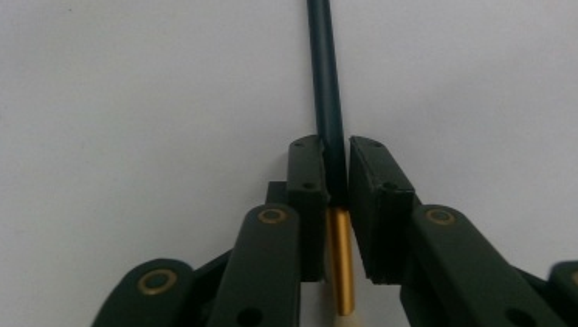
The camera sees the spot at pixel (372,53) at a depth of 10.7 cm.
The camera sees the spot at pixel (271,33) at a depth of 10.6 cm.
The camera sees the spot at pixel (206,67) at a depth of 10.7 cm.
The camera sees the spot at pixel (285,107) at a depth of 10.9 cm.
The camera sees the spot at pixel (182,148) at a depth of 11.0 cm.
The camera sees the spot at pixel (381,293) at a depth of 11.8 cm.
